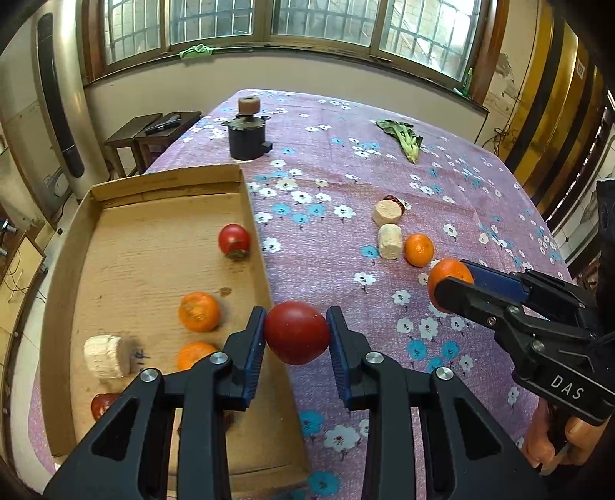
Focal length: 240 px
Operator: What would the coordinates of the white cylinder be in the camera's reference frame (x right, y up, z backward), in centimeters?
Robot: (-13.3, -7.3, -11.4)
